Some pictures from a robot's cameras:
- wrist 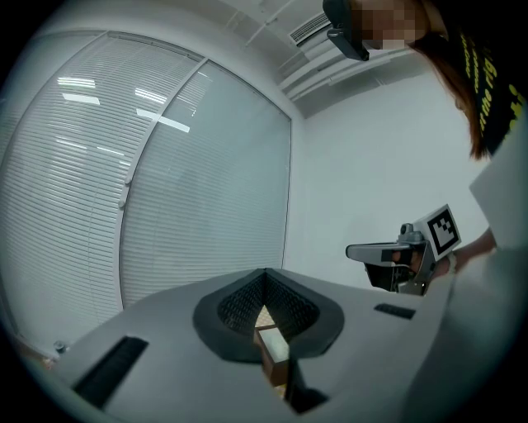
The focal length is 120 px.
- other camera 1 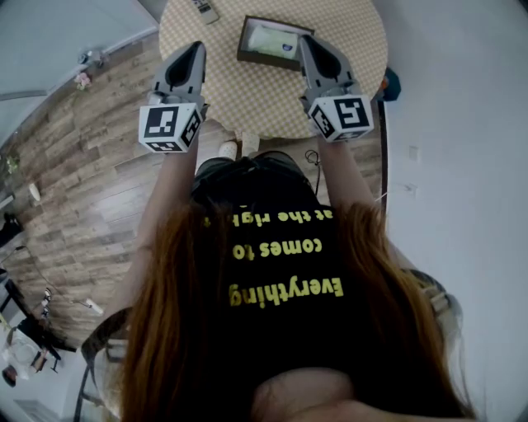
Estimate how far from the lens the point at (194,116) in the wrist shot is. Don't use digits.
Five hundred ninety-eight millimetres.
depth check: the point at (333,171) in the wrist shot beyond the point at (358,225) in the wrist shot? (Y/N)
Y.
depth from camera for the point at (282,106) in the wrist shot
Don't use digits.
One thousand one hundred seventy-three millimetres.
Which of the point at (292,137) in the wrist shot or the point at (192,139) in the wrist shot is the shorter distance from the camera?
The point at (192,139) in the wrist shot.
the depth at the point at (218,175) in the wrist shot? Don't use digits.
Seven hundred six millimetres.
